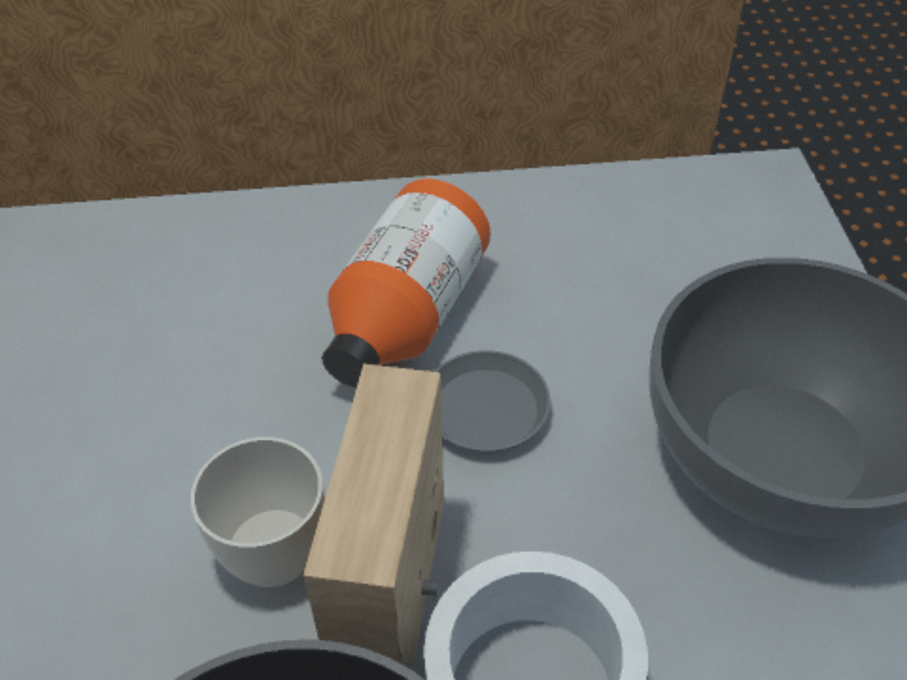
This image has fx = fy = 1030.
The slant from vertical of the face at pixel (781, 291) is 10°.
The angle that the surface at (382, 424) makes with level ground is 0°.
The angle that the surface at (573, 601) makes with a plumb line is 0°.
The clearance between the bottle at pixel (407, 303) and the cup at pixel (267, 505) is 7.0 cm.
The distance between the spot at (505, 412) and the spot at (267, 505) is 14.4 cm.
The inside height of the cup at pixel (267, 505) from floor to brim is 5.2 cm.
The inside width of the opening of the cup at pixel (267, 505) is 5.9 cm.
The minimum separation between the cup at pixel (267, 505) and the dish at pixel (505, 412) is 8.0 cm.
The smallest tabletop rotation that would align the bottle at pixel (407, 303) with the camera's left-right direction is 66°.
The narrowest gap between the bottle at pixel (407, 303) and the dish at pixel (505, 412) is 1.2 cm.
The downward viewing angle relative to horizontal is 48°.
